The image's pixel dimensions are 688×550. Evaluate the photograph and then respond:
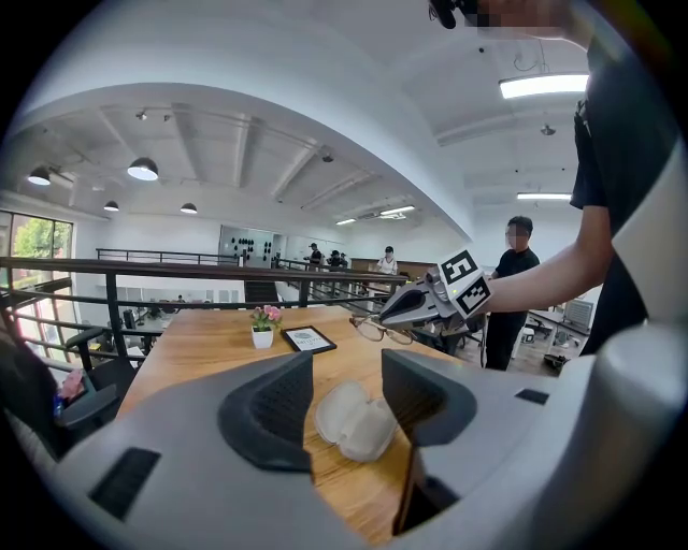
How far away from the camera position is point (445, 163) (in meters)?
2.405

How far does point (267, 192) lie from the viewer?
5.392 m

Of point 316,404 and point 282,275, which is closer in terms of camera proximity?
point 316,404

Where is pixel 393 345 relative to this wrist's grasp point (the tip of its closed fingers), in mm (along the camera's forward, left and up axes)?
(542, -208, -259)

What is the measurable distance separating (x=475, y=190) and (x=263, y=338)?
197.98 inches

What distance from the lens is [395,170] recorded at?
1.521 metres

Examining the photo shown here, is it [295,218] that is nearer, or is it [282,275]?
[282,275]

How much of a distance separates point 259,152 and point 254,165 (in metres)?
0.747

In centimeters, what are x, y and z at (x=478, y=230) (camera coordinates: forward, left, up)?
(363.9, -371.1, 118.4)

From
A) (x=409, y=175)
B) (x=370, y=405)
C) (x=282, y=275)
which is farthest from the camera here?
(x=409, y=175)

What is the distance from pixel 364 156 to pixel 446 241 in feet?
14.298

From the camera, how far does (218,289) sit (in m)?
4.833

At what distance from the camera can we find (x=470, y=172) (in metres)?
2.781

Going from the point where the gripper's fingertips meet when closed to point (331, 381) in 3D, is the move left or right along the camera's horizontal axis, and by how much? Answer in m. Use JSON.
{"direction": "left", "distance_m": 0.041}

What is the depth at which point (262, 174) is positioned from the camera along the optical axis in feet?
13.876

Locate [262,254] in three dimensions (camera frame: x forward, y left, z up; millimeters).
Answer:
(5906, 3154, 750)

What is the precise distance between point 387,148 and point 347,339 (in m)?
1.850

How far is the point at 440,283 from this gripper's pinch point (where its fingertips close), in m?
0.212

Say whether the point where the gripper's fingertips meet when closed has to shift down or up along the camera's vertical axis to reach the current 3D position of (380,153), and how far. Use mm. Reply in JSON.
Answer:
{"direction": "up", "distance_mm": 1247}

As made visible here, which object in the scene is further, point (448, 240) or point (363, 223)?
point (363, 223)

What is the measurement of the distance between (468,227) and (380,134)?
3.279 meters

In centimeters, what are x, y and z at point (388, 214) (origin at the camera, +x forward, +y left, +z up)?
(481.6, -139.4, 185.1)

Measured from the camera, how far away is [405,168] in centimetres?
164.5

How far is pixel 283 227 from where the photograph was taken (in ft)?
19.071

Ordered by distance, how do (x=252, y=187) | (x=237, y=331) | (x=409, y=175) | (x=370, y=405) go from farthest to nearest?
(x=252, y=187)
(x=409, y=175)
(x=237, y=331)
(x=370, y=405)

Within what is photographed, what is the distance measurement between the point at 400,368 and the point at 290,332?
642 millimetres

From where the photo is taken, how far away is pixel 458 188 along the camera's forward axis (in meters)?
2.853
